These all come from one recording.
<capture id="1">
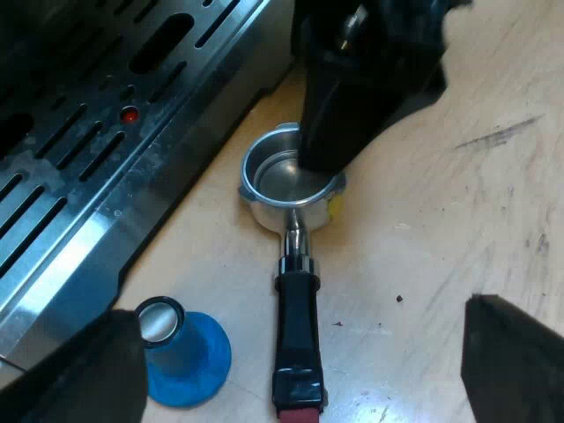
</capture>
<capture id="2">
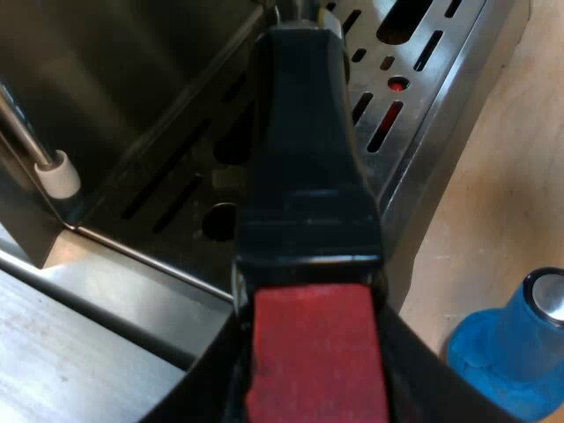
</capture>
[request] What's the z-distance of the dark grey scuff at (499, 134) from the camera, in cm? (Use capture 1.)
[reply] about 36.2 centimetres
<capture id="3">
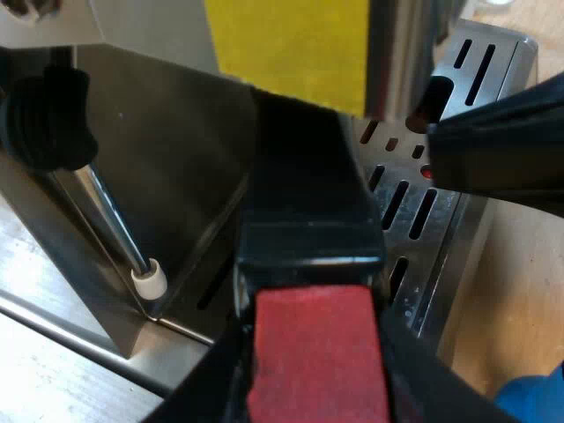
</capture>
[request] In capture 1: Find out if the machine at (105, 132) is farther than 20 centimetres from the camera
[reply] yes
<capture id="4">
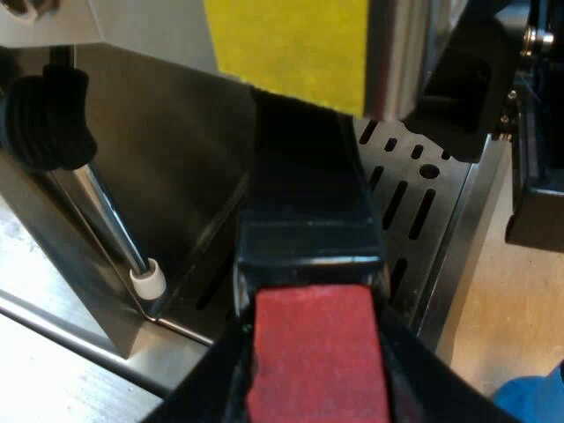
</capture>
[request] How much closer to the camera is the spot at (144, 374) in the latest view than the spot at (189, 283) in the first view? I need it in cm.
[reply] 7.8 centimetres
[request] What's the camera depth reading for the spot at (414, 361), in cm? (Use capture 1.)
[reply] about 29.2 centimetres
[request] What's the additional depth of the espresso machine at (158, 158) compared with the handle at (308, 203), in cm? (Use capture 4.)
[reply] about 12.6 centimetres
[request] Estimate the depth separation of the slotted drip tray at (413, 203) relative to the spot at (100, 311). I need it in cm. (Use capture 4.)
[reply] about 6.7 centimetres
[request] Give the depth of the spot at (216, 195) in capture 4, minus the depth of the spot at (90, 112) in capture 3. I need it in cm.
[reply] 10.1 centimetres
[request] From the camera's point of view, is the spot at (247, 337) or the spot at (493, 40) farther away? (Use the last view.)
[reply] the spot at (493, 40)
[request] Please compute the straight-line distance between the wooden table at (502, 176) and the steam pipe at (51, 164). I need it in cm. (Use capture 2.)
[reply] about 23.2 centimetres
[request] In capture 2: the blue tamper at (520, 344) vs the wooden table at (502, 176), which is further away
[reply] the wooden table
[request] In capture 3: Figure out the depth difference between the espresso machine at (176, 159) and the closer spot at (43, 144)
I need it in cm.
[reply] about 8.2 centimetres
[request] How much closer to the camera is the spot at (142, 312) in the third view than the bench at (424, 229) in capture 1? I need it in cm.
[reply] 8.4 centimetres
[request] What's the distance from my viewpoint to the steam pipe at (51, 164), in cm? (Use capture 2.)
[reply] about 19.5 centimetres
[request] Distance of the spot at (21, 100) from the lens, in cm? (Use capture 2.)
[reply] about 18.3 centimetres
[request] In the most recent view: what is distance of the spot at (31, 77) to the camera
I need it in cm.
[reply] about 14.7 centimetres
